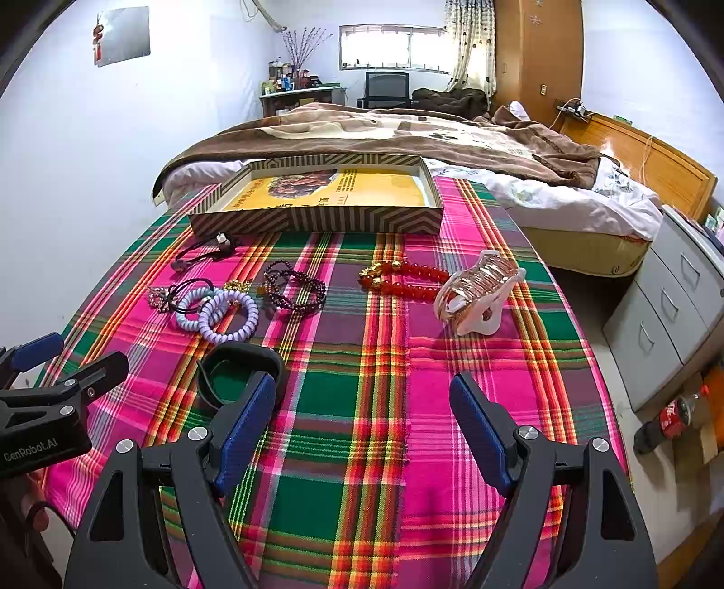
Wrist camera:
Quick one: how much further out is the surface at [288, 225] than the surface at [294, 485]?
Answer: 184 mm
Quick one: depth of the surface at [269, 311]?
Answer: 227 mm
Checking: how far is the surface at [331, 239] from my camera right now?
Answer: 305 mm
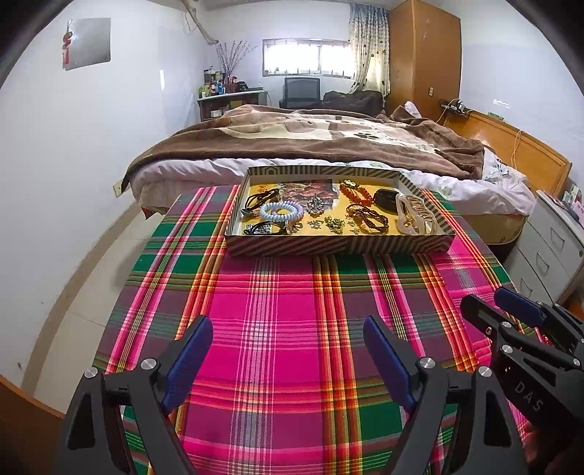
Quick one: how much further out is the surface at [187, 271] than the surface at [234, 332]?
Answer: 59 mm
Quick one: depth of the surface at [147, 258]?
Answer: 280 mm
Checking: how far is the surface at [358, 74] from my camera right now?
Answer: 1893 mm
